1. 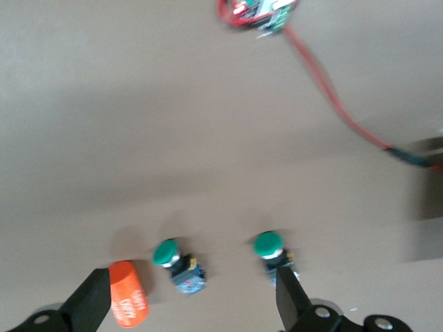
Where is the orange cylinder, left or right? left
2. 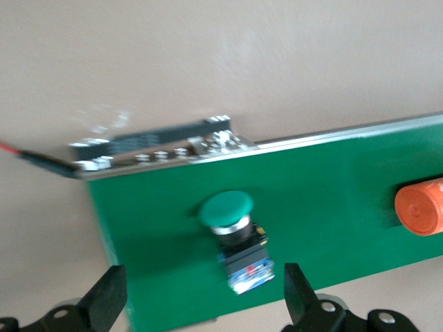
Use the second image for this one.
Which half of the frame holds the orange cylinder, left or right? right
